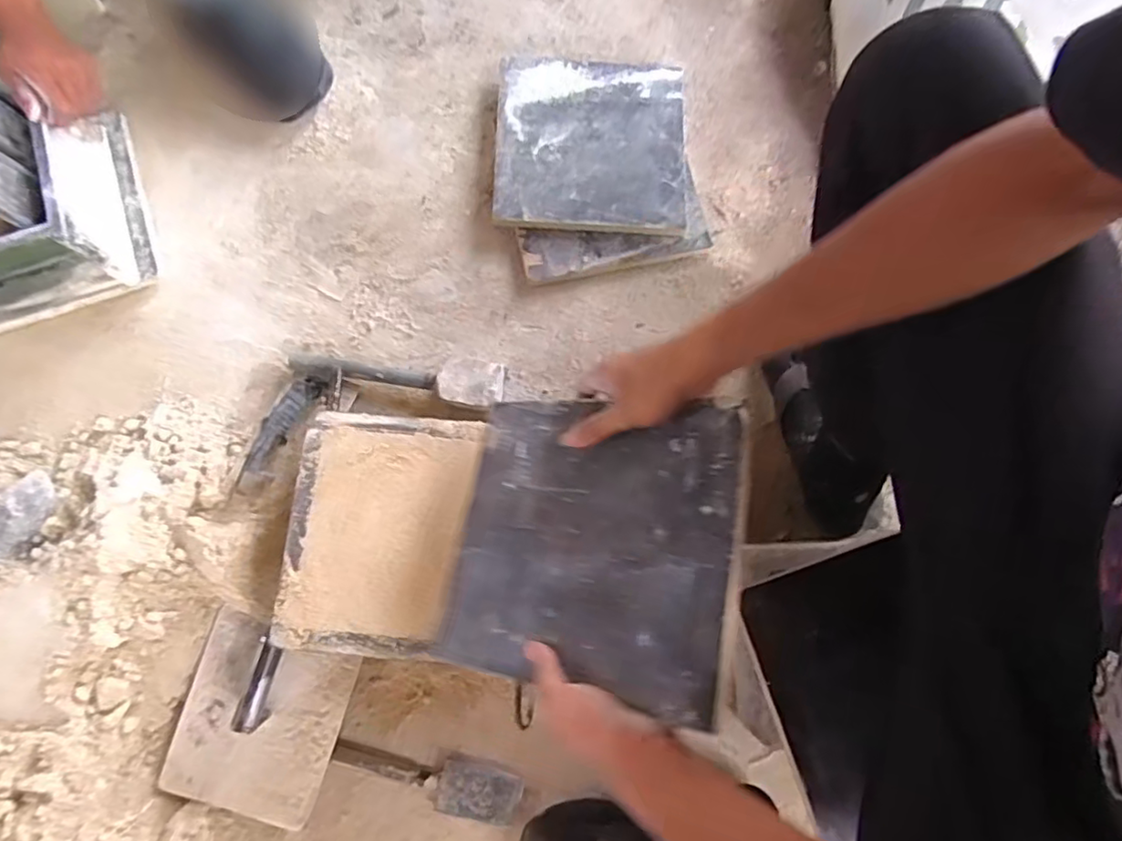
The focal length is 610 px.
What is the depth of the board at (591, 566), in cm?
48.7
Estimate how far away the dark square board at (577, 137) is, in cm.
81.4
